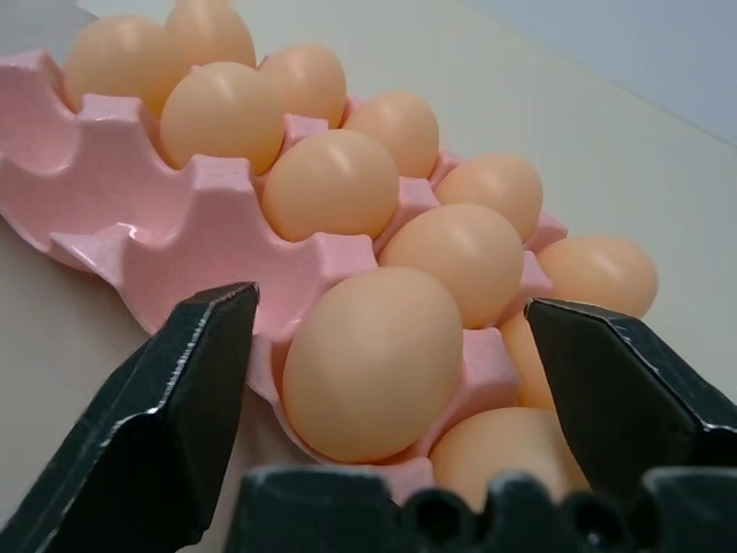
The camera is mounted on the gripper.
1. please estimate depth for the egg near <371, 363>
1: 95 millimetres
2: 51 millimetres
1
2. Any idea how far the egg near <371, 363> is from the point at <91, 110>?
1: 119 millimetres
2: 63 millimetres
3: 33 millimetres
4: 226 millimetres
1
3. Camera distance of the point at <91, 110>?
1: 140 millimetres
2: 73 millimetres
1
